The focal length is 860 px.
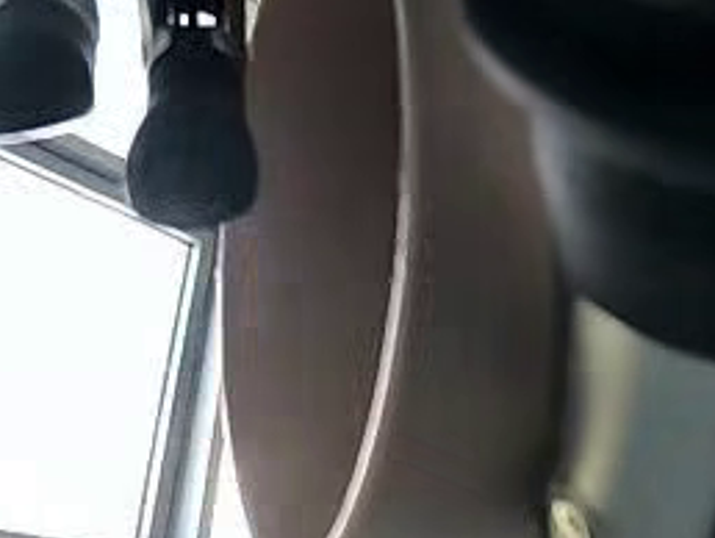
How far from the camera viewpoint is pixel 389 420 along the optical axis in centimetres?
9.5

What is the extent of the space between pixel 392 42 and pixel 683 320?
9.0 centimetres

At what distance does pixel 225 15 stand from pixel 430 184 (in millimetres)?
54

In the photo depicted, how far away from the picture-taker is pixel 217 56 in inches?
4.85

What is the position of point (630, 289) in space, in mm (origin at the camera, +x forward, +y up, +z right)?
(69, -2, 21)

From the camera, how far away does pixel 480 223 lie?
0.090 meters

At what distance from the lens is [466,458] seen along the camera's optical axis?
0.322 ft

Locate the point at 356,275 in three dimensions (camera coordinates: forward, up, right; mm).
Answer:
(171, -1, -1)

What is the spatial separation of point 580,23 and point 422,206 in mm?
33

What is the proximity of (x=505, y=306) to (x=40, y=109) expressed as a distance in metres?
0.073

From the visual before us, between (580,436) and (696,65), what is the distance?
4.3 centimetres

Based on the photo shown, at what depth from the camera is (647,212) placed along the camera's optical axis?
0.208ft

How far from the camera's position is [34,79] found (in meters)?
0.120

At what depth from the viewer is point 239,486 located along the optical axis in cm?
16.1

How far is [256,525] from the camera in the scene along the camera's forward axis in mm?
150

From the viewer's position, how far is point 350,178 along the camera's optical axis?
16.5cm

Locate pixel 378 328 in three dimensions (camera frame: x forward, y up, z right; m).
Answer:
(0.172, -0.012, 0.003)
